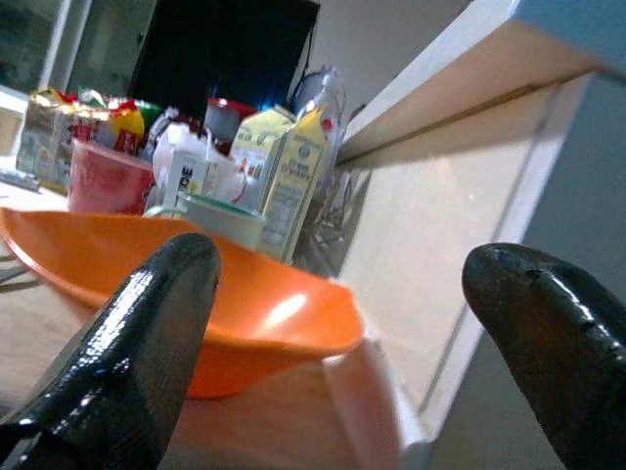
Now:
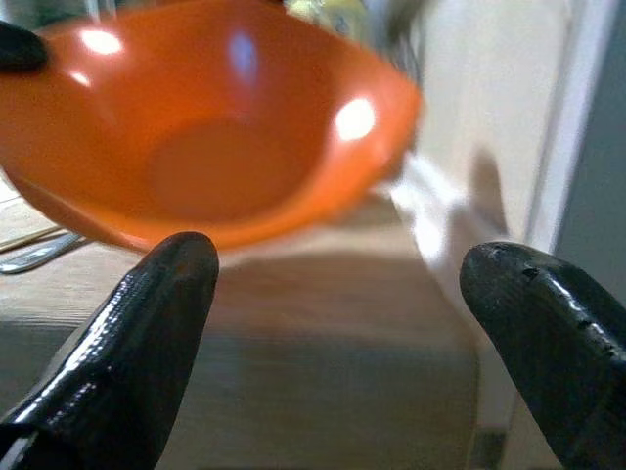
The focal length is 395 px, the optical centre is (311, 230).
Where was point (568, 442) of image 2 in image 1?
on the gripper
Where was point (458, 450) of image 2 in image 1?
out of view
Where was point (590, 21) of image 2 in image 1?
hidden
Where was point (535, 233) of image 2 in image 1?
[433, 404]
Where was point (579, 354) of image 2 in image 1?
on the gripper
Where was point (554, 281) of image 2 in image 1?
on the gripper
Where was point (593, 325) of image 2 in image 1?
on the gripper
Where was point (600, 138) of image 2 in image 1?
[491, 352]
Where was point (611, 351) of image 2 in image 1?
on the gripper
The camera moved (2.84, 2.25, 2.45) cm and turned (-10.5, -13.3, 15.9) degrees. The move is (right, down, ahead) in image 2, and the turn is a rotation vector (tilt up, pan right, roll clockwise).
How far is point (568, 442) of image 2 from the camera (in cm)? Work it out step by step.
Same point in image 1: it moves with the camera, so can't triangulate
Depth ≈ 6.8 cm
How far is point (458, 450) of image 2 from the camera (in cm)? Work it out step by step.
Same point in image 1: out of view, so can't triangulate
Depth ≈ 16.2 cm
